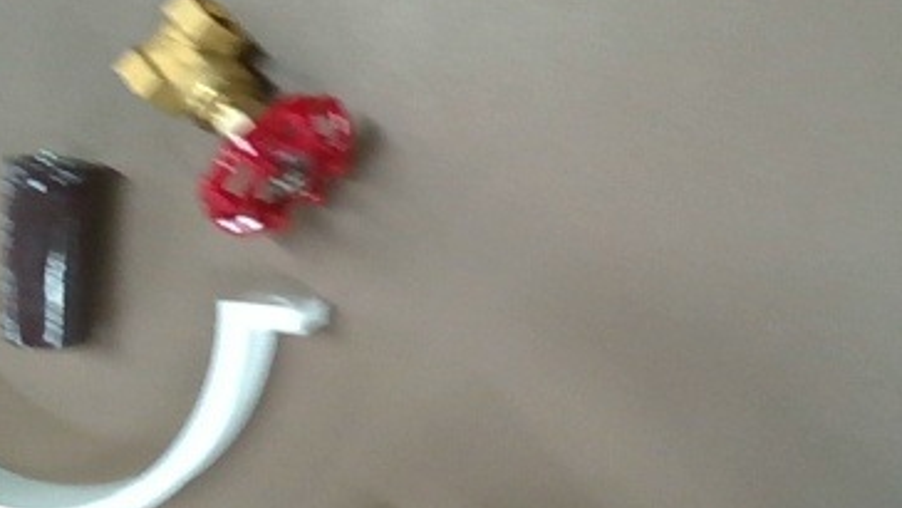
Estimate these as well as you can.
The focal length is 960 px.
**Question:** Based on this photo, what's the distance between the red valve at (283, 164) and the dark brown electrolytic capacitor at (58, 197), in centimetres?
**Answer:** approximately 8.4 centimetres

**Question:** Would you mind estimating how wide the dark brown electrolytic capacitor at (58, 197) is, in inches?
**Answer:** approximately 1.3 inches

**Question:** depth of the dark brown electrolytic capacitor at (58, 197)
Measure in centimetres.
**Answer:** approximately 30.8 centimetres

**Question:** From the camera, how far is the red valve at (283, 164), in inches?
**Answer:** approximately 10.9 inches

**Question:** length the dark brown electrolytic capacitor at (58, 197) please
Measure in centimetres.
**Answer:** approximately 6.4 centimetres

